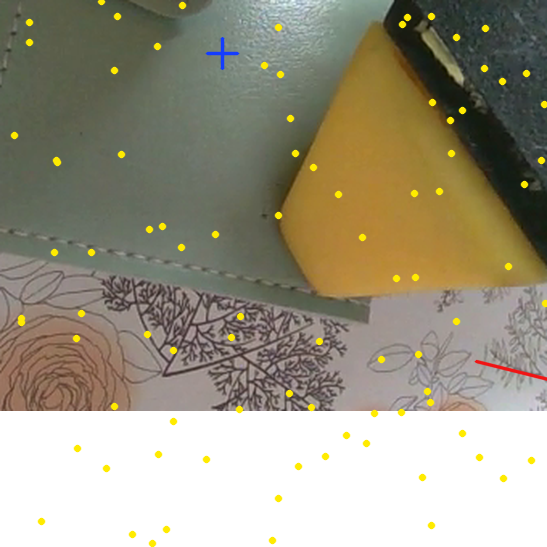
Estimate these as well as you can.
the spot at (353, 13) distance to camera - 10.7 cm
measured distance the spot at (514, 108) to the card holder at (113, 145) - 5.3 cm
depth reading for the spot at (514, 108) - 6.8 cm
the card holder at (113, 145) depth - 9.0 cm
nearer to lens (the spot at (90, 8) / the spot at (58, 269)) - the spot at (90, 8)
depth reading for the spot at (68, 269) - 14.6 cm
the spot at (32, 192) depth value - 8.5 cm
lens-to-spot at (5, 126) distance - 8.4 cm
